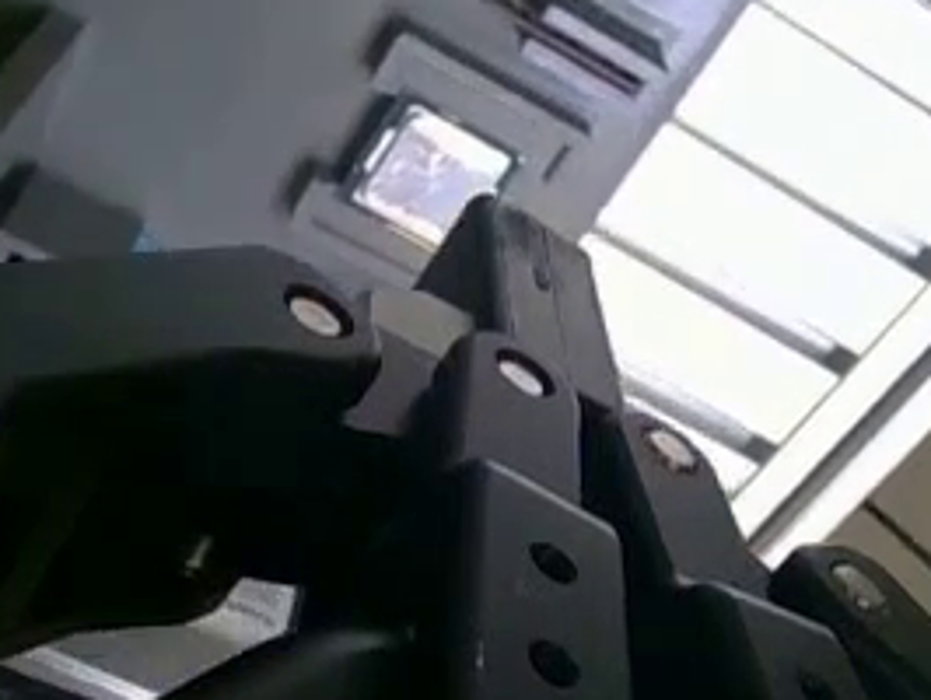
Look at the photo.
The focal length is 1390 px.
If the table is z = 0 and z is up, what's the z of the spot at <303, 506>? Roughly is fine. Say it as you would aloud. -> Ten inches
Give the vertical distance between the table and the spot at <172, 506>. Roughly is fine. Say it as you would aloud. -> Ten inches
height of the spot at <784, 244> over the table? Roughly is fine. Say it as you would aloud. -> Zero inches
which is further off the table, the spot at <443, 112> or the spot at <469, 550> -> The spot at <469, 550>
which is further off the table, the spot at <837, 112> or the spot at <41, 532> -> The spot at <41, 532>
